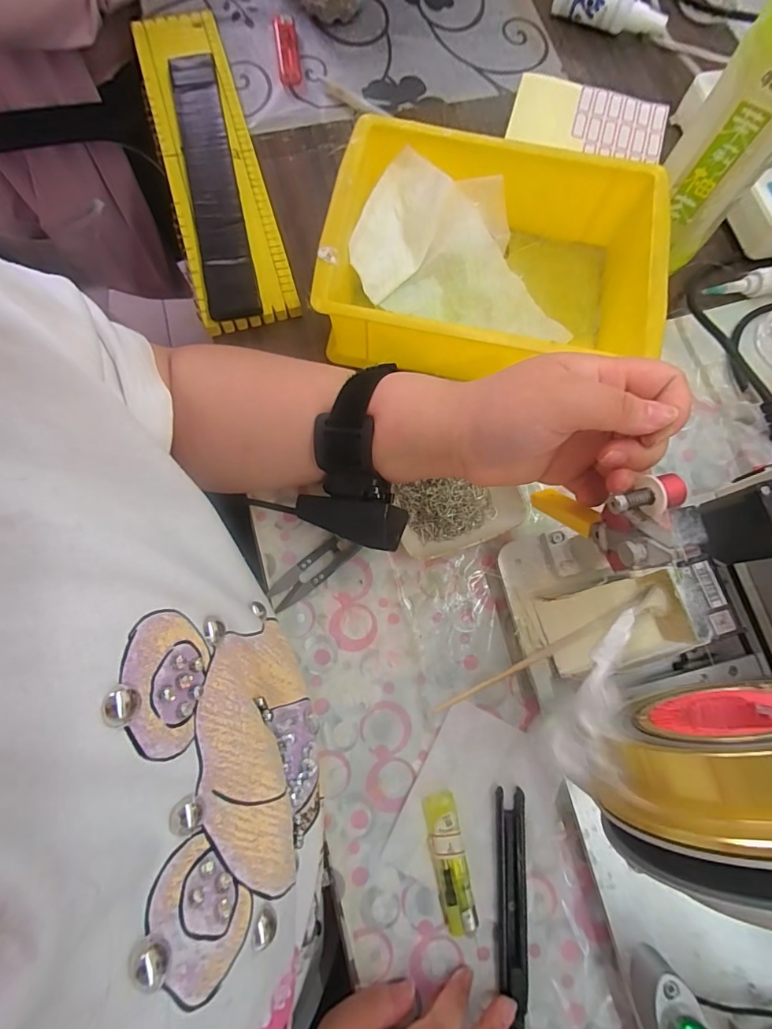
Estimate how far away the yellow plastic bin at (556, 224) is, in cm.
36.0
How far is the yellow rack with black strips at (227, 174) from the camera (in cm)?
41.0
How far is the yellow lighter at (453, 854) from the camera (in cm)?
29.0
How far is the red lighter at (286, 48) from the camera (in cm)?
44.7
